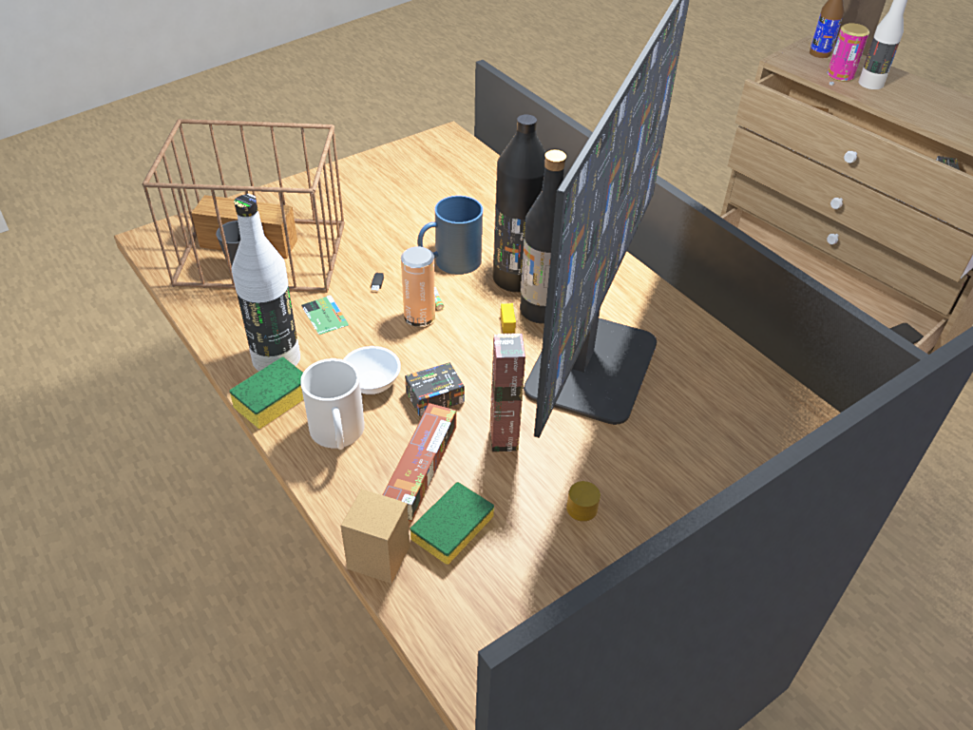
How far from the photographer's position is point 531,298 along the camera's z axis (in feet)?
4.811

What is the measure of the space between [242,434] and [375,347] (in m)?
0.988

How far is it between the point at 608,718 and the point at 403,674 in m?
0.801

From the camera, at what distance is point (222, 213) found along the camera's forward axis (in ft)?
5.152

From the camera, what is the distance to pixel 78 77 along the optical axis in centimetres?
329.5

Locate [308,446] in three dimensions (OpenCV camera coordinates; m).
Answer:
(-0.261, 0.119, 1.293)

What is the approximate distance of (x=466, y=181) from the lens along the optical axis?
1799mm

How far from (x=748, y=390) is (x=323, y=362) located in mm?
661

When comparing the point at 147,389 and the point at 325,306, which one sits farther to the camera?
the point at 147,389

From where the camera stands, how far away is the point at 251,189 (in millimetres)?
1393

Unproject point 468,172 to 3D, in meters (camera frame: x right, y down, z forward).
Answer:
(-0.036, -0.397, 1.822)

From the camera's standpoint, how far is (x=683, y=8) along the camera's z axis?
49.23 inches

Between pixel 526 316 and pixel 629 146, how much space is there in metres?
0.424

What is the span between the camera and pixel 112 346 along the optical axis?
2.469 metres

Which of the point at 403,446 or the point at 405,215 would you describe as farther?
the point at 405,215

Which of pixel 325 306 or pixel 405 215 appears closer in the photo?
pixel 325 306

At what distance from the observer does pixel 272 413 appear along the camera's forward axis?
1.316 m
